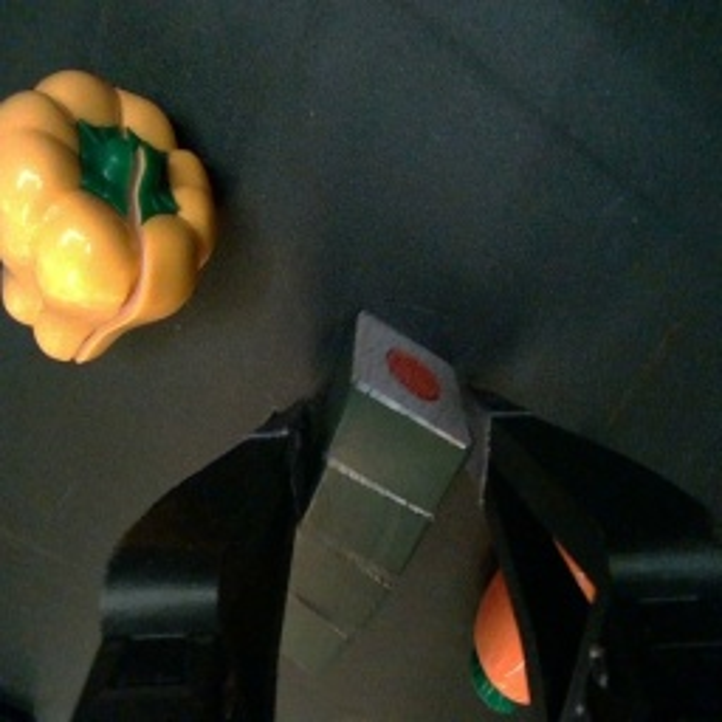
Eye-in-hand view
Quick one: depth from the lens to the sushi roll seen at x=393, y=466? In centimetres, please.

11.8

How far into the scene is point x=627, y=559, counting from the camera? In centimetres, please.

7.1

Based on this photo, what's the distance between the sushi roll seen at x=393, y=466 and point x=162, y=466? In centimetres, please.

11.0

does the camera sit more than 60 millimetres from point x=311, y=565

yes

